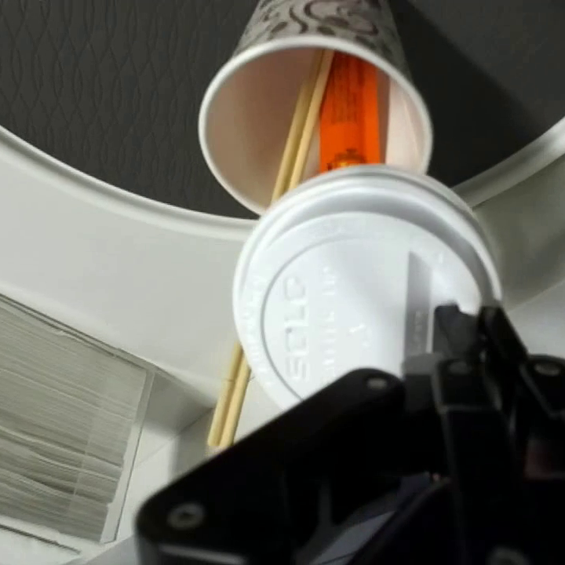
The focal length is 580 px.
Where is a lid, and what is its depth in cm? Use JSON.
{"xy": [364, 252], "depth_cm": 16.3}
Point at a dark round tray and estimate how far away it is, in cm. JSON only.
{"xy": [85, 71], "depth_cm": 31.5}
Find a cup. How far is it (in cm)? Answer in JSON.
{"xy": [294, 28], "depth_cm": 19.4}
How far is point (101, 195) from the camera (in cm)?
37.2
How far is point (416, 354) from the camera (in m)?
0.17
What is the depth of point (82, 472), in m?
0.51
